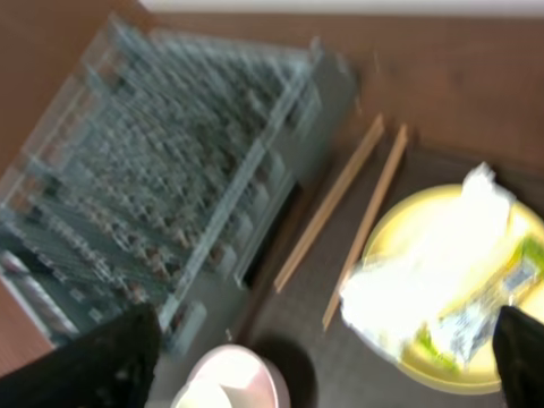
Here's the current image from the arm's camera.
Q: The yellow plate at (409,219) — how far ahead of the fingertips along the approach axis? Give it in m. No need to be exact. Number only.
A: 0.28
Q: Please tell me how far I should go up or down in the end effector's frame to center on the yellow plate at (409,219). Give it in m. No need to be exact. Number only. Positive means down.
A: 0.11
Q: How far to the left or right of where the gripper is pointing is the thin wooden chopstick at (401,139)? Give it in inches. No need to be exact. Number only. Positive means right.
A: 4
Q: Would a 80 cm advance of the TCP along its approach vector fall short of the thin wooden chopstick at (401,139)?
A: No.
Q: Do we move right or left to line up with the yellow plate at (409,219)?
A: right
